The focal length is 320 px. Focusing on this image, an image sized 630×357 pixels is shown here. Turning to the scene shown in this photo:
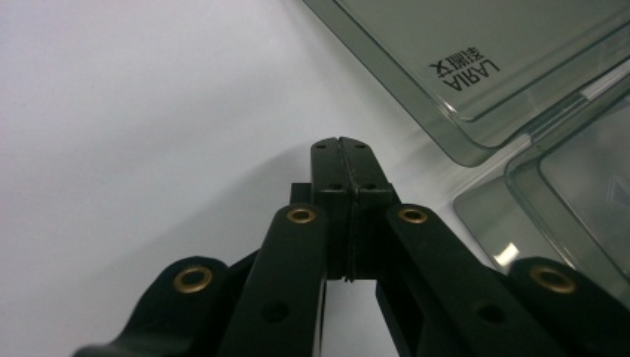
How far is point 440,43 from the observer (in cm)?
13.7

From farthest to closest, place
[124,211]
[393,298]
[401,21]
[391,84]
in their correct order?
[401,21]
[391,84]
[124,211]
[393,298]

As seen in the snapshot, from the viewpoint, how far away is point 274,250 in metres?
0.066

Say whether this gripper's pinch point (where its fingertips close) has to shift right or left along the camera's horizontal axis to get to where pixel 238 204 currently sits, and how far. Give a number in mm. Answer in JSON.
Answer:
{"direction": "left", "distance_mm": 30}

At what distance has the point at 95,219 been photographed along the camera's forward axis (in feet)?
0.316

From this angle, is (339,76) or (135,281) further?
(339,76)

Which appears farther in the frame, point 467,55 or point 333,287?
point 467,55

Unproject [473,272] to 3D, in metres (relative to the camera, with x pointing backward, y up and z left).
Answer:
(-0.059, -0.017, -0.029)

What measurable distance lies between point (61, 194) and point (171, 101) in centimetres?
4.4

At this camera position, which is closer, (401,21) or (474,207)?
(474,207)

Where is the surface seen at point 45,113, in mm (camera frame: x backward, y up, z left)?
(-103, 21, 87)

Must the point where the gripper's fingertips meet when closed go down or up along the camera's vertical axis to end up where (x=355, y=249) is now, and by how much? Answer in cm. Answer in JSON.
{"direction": "down", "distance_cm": 2.3}

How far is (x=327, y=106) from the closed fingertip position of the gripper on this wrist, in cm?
3.0

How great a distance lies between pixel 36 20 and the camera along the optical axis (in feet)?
0.368

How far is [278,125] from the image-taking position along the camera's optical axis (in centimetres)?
11.9

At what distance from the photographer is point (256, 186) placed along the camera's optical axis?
11.0 centimetres

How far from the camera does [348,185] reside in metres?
0.084

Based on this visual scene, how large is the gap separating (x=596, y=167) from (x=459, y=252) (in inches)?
3.62

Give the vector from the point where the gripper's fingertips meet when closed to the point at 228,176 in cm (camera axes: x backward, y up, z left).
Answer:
(-0.2, -0.4, 3.4)

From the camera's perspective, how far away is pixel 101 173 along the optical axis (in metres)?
0.101

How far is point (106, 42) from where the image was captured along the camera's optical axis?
11.5 cm

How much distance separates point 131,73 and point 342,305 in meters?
0.108

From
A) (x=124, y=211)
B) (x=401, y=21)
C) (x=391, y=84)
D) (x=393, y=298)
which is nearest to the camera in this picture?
(x=393, y=298)

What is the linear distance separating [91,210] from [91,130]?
0.027m

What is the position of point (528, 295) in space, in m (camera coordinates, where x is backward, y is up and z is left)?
(-0.057, -0.021, -0.038)

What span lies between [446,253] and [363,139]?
0.223 feet
